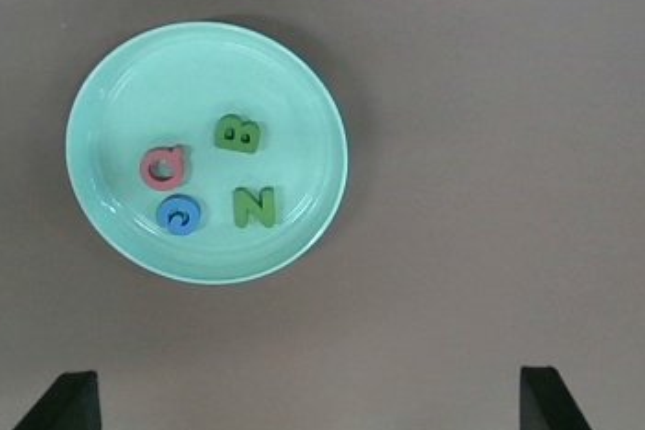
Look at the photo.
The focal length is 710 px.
**Question:** Looking at the green plate located at <162, 90>, how wide is it? Tell me briefly.
**Answer:** I'd say 196 millimeters.

**Question:** I want to know how far the blue blob located at <179, 215> is from the green plate located at <162, 90>. Tell me briefly.
**Answer:** 96 millimeters

